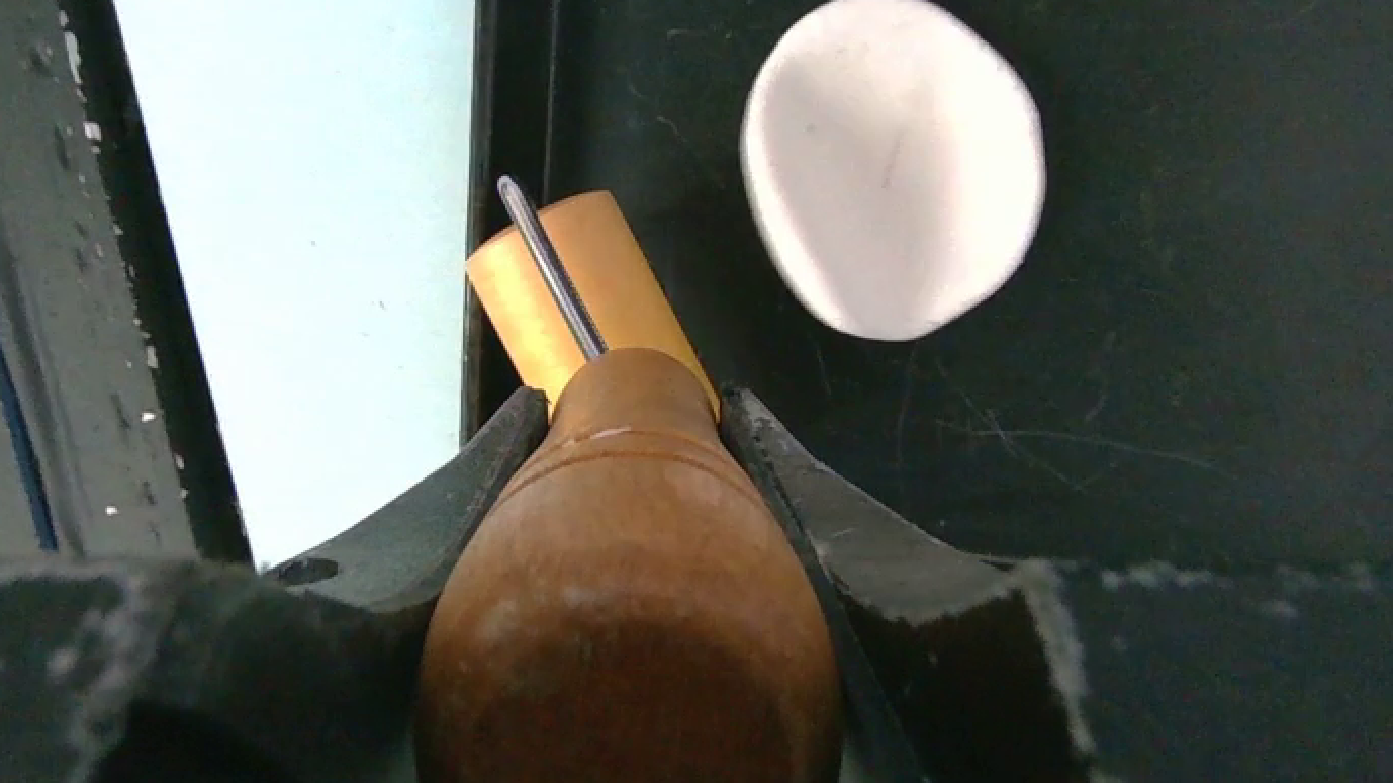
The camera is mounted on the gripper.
**Question:** Is the white dough on the right-hand or left-hand side of the black tray at (1208, 397) in this picture?
**Answer:** left

**Question:** Is the white dough wider than 1.3 inches across? (Y/N)
**Answer:** Y

